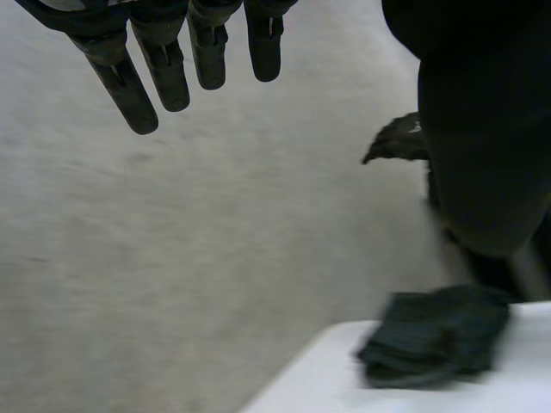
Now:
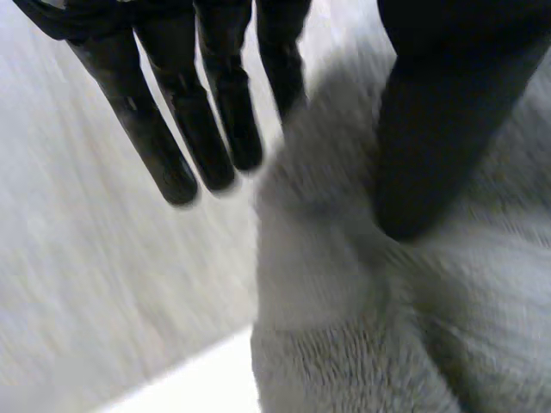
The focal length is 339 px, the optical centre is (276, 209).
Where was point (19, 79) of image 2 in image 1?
out of view
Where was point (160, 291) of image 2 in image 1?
out of view
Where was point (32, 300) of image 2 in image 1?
out of view
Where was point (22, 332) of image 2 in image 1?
out of view
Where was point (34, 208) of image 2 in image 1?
out of view
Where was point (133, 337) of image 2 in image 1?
out of view
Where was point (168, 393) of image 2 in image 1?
out of view
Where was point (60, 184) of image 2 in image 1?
out of view
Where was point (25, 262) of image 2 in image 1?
out of view
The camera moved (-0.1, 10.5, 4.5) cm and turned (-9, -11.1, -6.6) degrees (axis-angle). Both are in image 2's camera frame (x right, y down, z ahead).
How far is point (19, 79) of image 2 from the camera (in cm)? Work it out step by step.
Match in image 1: out of view, so can't triangulate
Depth ≈ 49.1 cm
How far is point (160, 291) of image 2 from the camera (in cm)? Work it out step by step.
Match in image 1: out of view, so can't triangulate
Depth ≈ 56.5 cm
